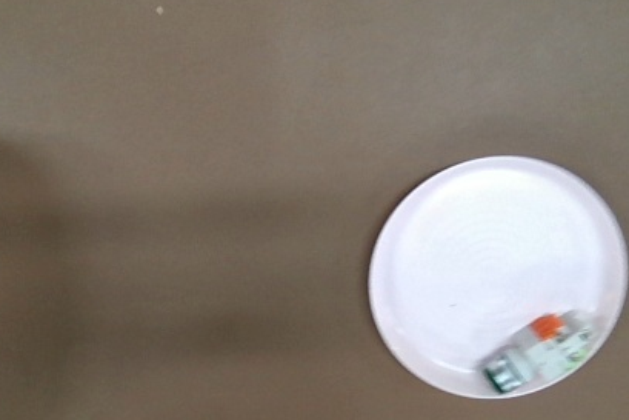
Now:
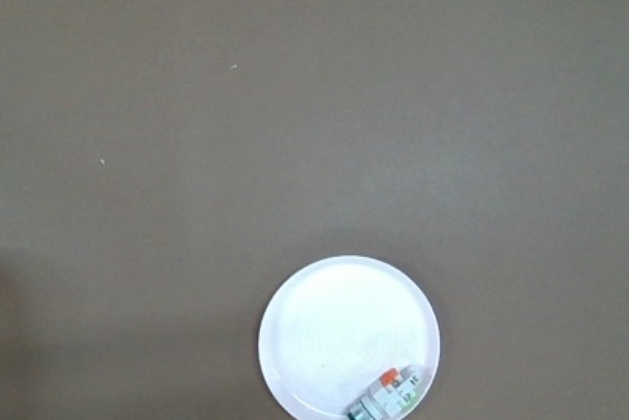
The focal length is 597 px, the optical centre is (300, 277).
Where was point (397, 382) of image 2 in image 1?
[561, 335]
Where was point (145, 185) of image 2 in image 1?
[220, 44]
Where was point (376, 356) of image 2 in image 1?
[527, 295]
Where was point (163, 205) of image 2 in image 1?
[245, 74]
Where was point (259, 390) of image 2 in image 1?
[364, 329]
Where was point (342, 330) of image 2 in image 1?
[484, 258]
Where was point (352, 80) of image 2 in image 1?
out of view
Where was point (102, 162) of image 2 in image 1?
[159, 9]
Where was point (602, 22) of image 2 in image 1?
out of view
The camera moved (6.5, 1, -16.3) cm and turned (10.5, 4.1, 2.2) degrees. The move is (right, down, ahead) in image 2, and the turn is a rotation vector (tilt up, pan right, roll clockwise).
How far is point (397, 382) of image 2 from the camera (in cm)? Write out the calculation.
Match in image 1: (561, 335)
Lens distortion: small
Without the rotation = (561, 335) rotated by (-10.5, -4.1, -2.2) degrees = (523, 436)
Shift in x = 523 - 397 = 126 px
Pixels from centre = 523 - 300 = 223 px
Depth = (focal length * move right - pixels from centre * move ahead) / shift = (597 * 6.5 - 223 * (-16.3)) / 126 = (3880.5 - (-3634.9)) / 126 = 7515.4 / 126 = 59.6 cm
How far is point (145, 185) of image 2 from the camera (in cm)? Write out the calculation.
Match in image 1: (220, 44)
Lens distortion: small
Without the rotation = (220, 44) rotated by (-10.5, -4.1, -2.2) degrees = (175, 165)
Shift in x = 175 - 145 = 30 px
Pixels from centre = 175 - 300 = -125 px
Depth = (focal length * move right - pixels from centre * move ahead) / shift = (597 * 6.5 - (-125) * (-16.3)) / 30 = (3880.5 - 2037.5) / 30 = 1843 / 30 = 61.4 cm
